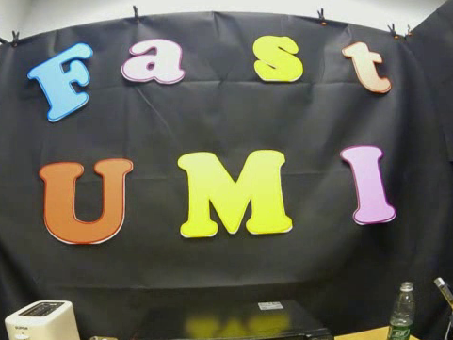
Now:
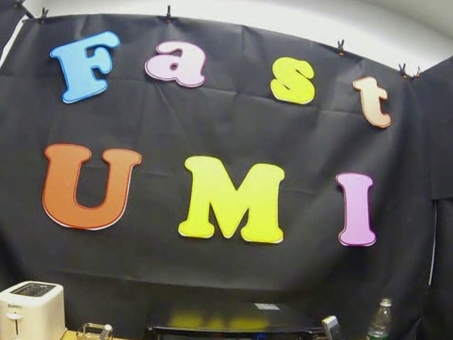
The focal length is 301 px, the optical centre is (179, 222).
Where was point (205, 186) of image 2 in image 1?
[202, 183]
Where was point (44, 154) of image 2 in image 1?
[39, 176]
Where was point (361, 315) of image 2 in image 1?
[387, 300]
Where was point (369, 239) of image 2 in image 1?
[387, 214]
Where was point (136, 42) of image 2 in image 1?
[109, 49]
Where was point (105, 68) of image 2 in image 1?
[83, 80]
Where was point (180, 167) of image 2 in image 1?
[173, 167]
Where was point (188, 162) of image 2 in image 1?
[181, 161]
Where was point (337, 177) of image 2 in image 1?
[341, 153]
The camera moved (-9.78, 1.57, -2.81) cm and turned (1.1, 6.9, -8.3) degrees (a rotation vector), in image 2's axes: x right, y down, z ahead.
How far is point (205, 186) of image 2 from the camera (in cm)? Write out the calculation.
Match in image 1: (202, 183)
Lens distortion: too large to triangulate
Depth ≈ 88.4 cm
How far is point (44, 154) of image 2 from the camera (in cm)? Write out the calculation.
Match in image 1: (39, 176)
Lens distortion: too large to triangulate
Depth ≈ 84.0 cm
